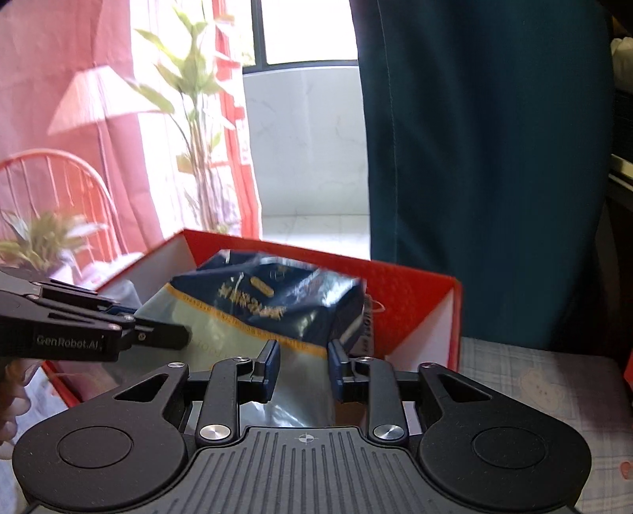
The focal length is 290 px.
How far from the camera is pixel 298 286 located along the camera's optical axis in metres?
0.166

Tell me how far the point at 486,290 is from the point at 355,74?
1683 mm

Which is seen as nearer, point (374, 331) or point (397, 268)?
point (397, 268)

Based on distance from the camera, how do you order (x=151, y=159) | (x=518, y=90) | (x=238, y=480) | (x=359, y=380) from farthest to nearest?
1. (x=151, y=159)
2. (x=518, y=90)
3. (x=359, y=380)
4. (x=238, y=480)

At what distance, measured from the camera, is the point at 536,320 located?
0.932ft

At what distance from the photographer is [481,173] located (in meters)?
0.250

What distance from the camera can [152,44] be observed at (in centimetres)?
46.2

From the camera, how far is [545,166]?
7.68 inches

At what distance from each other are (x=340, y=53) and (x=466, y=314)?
1856mm

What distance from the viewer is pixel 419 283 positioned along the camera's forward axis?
0.233 metres

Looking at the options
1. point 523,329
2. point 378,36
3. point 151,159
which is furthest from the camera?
point 151,159

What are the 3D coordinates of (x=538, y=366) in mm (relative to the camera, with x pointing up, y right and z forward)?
(-112, 298, 275)

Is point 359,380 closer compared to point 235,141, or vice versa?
point 359,380

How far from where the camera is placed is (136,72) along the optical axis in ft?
1.524

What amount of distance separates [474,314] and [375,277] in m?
0.184

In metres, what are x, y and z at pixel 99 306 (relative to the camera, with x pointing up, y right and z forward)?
(-0.019, -0.142, 0.171)

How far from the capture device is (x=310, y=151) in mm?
1755

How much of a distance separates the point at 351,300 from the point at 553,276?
0.270 metres

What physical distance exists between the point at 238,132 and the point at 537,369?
933 millimetres

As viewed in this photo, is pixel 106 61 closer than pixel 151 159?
Yes

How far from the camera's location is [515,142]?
0.207 m

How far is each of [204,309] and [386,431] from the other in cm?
14.4

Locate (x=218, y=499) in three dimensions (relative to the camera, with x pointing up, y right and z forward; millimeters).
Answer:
(-38, -14, 39)
